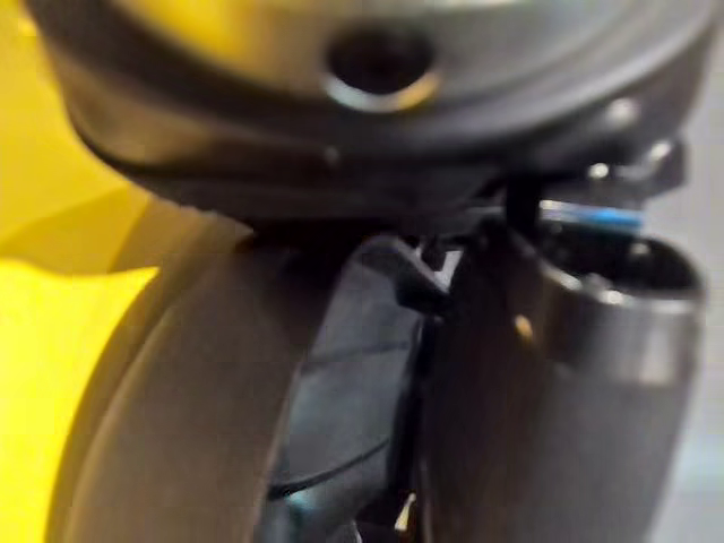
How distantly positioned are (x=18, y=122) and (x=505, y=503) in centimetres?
13.3

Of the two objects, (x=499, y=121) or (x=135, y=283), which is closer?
(x=499, y=121)

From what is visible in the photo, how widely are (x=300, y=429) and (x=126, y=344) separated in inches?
2.22

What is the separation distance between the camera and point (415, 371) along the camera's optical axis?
9.8cm

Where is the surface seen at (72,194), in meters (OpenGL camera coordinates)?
(-0.081, 0.027, -0.090)

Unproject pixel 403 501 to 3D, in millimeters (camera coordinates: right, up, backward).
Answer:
(8, -61, -100)

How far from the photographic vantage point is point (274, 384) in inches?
1.91

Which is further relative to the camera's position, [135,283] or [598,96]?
[135,283]

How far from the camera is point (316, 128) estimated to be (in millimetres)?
43

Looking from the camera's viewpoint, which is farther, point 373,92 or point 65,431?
point 65,431

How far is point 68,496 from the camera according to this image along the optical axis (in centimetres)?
8.9

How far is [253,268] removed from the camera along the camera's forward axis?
0.06m

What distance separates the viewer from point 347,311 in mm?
77

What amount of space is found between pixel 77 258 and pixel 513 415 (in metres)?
0.11

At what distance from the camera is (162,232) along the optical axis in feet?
0.29

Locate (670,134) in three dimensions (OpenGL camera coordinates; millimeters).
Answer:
(49, 27, -56)

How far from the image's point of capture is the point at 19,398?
0.09 metres

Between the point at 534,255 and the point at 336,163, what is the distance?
29mm

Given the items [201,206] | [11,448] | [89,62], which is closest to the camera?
[89,62]

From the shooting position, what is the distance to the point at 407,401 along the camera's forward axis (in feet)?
0.33

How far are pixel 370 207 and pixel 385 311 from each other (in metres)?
0.03

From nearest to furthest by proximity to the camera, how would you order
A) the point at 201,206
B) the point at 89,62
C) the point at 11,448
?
the point at 89,62 < the point at 201,206 < the point at 11,448

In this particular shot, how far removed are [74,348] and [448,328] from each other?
102mm
